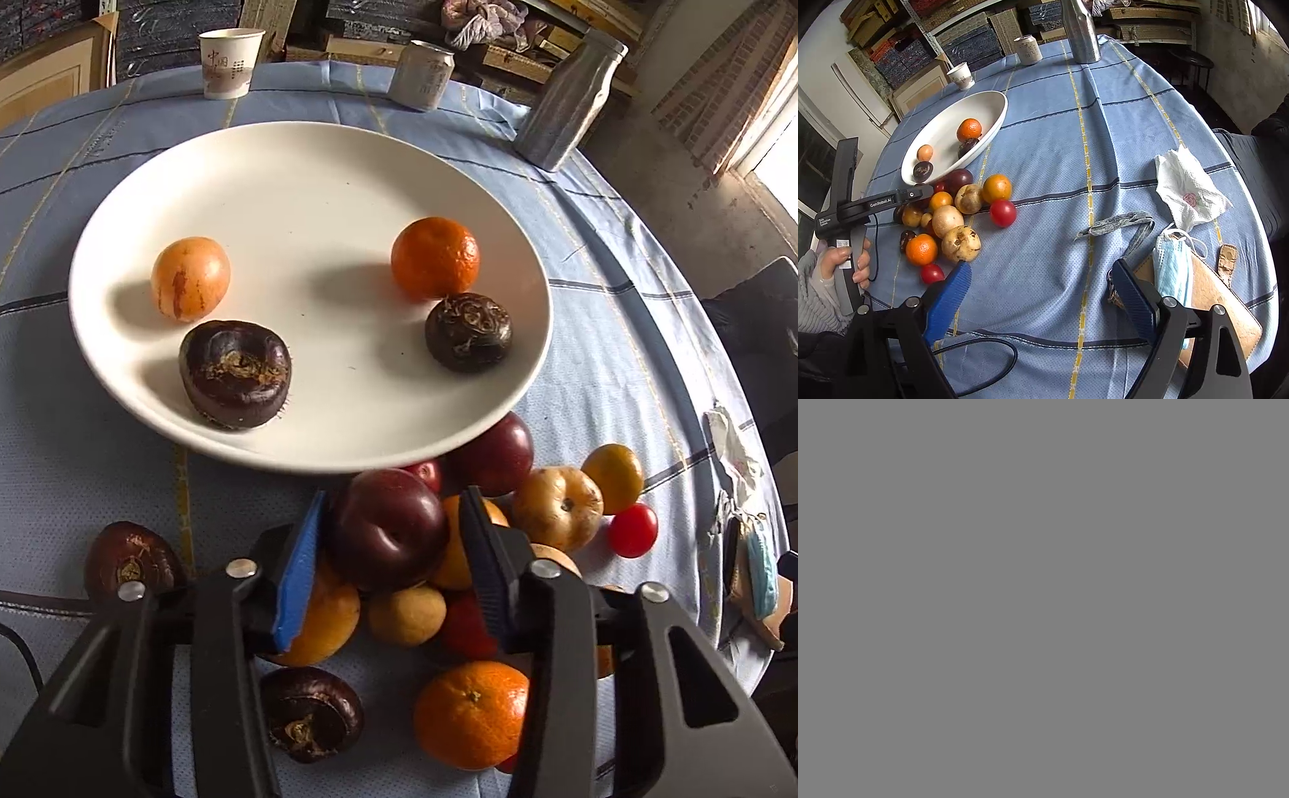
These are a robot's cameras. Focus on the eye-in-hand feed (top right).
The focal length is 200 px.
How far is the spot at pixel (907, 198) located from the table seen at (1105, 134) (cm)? Around 26.9 cm.
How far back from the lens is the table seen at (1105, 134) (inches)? Around 9.7 in.
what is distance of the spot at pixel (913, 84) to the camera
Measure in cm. Around 109.0 cm.
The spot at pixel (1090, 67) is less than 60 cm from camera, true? Yes.
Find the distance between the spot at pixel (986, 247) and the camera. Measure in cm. Around 22.5 cm.
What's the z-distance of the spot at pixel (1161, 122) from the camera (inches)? Around 9.2 in.
